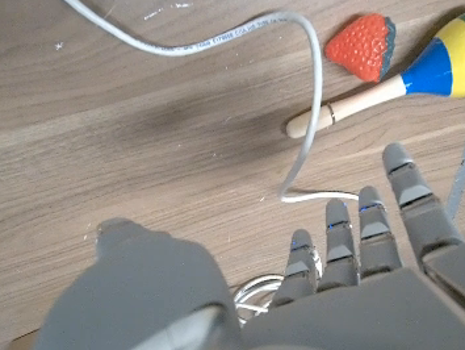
| the toy strawberry at x=360, y=44 - width | 4.3 cm |
| estimated 3D distance, the striped maraca at x=447, y=61 to the toy strawberry at x=360, y=44 | 6.9 cm |
